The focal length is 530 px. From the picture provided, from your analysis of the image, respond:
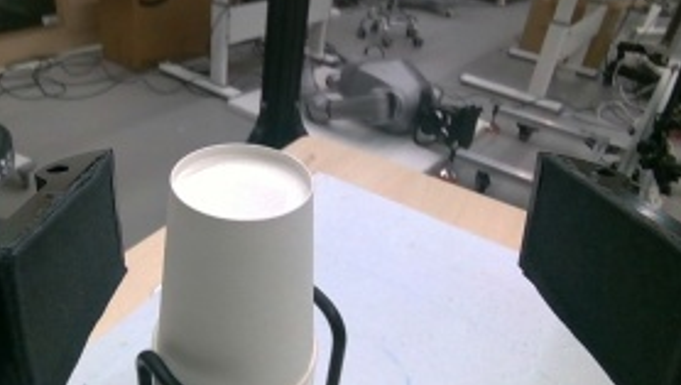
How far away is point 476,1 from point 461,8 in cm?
40.6

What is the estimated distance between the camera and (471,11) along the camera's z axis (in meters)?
4.288

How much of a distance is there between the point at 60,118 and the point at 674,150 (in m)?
2.527

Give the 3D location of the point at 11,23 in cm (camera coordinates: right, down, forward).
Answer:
(-148.2, -76.1, 220.1)

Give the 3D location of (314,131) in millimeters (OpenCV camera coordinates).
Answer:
(-104, -234, 2029)

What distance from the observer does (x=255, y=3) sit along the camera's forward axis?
2.217 meters

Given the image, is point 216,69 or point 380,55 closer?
point 216,69

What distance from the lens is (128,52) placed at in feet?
7.739

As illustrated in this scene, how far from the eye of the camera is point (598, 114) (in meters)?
2.649

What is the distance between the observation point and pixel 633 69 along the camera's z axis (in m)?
3.087

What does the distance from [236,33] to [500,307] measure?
1.990m

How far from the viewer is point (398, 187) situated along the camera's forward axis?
634mm

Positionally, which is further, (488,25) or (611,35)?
(488,25)

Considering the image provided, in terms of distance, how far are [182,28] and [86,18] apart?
50.5 centimetres

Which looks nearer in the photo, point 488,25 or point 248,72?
point 248,72

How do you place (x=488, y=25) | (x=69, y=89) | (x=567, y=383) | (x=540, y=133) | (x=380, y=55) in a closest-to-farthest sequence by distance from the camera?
1. (x=567, y=383)
2. (x=69, y=89)
3. (x=540, y=133)
4. (x=380, y=55)
5. (x=488, y=25)

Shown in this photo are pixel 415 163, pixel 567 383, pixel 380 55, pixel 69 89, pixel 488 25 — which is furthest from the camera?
pixel 488 25

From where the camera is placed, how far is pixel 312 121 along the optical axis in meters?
2.080

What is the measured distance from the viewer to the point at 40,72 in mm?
2220

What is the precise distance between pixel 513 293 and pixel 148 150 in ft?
5.097

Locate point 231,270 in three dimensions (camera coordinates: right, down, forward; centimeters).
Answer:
(-4.0, 2.8, 18.9)

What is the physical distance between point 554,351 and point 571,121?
231.4 cm

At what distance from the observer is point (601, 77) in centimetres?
313.5
